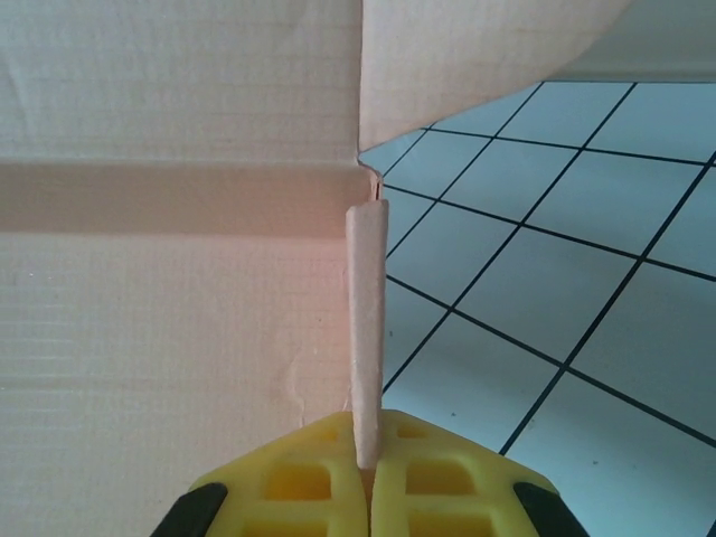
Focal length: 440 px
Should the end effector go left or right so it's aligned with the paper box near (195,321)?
Left
